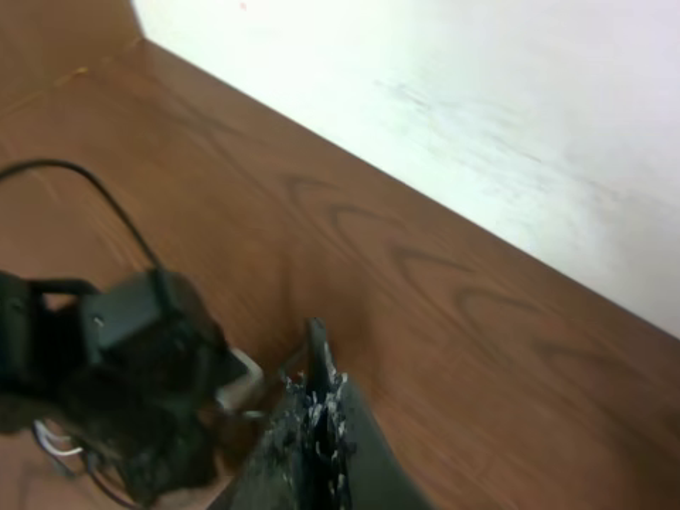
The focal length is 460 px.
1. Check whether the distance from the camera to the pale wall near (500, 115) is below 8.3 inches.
No.
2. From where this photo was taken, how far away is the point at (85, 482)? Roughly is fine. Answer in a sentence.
I'd estimate 18 inches.
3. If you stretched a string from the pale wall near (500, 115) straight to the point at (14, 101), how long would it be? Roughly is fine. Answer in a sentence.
It comes to 33 inches.
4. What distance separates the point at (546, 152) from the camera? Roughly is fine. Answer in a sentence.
The point at (546, 152) sits about 19 inches away.
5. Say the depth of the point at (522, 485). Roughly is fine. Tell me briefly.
18 inches.
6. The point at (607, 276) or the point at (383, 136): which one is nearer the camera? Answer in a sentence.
The nearer one is the point at (607, 276).
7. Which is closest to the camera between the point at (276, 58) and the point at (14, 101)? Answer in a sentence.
The point at (276, 58) is closest.
